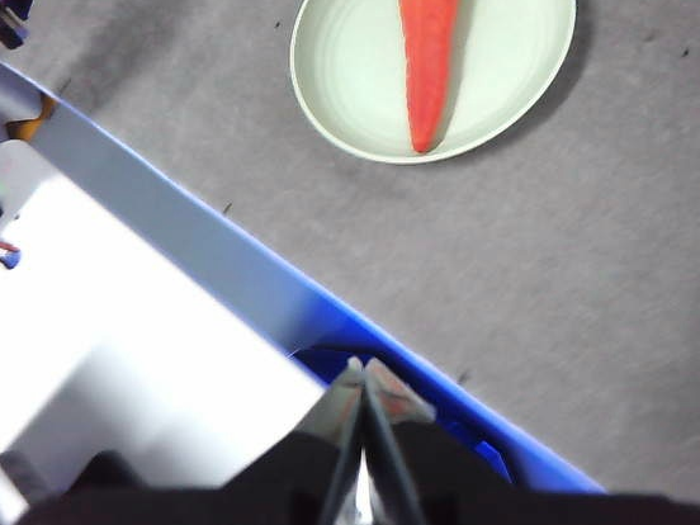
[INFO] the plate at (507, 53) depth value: 39 cm
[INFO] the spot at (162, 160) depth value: 47 cm
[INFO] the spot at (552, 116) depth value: 38 cm
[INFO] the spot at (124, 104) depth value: 50 cm
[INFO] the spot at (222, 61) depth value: 48 cm
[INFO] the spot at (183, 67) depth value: 49 cm
